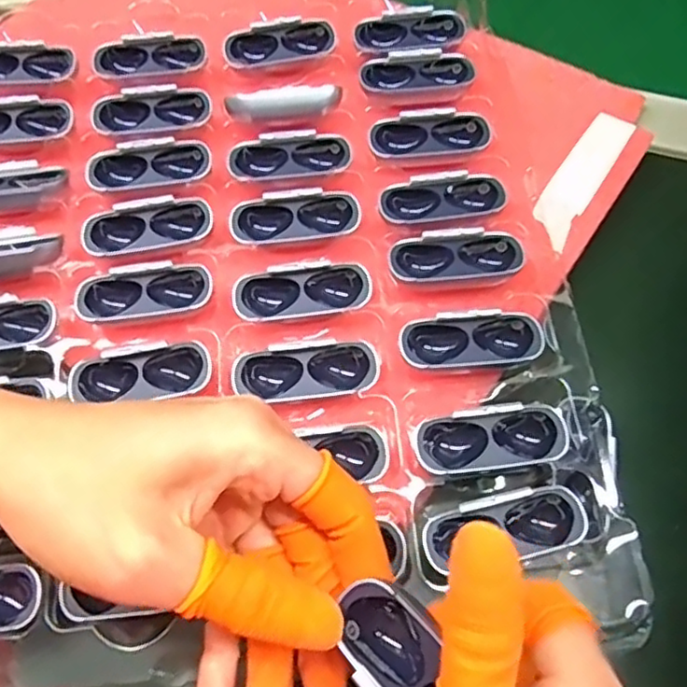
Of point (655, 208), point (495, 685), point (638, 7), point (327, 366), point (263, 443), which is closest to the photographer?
point (495, 685)

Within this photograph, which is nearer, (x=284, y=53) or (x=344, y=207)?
(x=344, y=207)

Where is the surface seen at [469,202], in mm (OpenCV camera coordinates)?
(61, -68, 314)

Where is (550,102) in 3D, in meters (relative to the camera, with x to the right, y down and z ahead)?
(0.112, -0.131, 0.354)

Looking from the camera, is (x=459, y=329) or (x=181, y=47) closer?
(x=459, y=329)

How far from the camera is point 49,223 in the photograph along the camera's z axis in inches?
12.62

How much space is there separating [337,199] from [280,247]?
3.7 cm

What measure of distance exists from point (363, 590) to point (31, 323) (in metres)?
0.206

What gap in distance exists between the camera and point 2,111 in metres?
0.334

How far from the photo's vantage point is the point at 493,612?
0.149m

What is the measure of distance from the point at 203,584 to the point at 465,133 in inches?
10.13

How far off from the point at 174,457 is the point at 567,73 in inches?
12.64

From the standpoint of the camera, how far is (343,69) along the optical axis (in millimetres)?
343

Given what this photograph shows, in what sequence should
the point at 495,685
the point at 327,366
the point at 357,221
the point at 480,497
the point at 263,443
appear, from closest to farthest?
1. the point at 495,685
2. the point at 263,443
3. the point at 480,497
4. the point at 327,366
5. the point at 357,221

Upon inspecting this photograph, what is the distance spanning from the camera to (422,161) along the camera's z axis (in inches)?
12.63

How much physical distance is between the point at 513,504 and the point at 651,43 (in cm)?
39.8

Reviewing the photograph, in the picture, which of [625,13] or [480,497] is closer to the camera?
[480,497]

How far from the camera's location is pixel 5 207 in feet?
1.036

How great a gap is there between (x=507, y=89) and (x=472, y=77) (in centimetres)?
2.0

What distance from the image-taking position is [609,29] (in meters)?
0.476

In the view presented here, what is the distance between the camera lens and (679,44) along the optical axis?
0.478 metres

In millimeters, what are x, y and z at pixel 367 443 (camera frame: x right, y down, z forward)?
(10, 40, 263)

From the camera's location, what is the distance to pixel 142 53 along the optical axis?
0.351 m
